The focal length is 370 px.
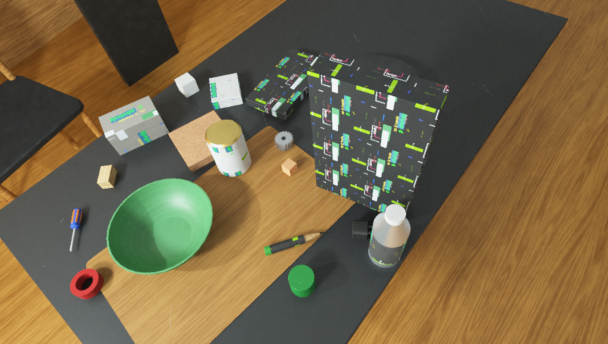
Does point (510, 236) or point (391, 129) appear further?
point (510, 236)

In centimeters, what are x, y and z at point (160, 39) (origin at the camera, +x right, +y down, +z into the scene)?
(-83.4, -77.1, 212.3)

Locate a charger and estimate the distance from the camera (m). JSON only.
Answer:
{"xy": [361, 230], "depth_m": 0.675}

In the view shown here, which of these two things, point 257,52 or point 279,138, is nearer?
point 279,138

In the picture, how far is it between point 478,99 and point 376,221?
1.607ft

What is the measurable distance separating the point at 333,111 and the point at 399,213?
0.606ft

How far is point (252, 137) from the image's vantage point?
862 mm

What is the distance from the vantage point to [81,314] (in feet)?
2.153

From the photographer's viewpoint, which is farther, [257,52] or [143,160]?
[257,52]

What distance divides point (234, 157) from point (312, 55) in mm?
407

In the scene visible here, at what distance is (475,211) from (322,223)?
3.428 ft

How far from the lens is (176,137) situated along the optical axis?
85.3 cm

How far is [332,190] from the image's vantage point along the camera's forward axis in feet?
2.464

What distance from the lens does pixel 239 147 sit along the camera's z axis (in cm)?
73.7

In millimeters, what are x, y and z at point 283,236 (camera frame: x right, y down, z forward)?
(-40, 125, 712)

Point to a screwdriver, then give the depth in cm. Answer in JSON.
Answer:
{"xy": [75, 223], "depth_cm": 74.8}

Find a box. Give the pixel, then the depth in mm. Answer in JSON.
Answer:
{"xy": [225, 91], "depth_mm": 922}

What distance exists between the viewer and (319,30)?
1083mm

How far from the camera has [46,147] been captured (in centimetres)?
190.2

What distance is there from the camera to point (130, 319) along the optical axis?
0.643m
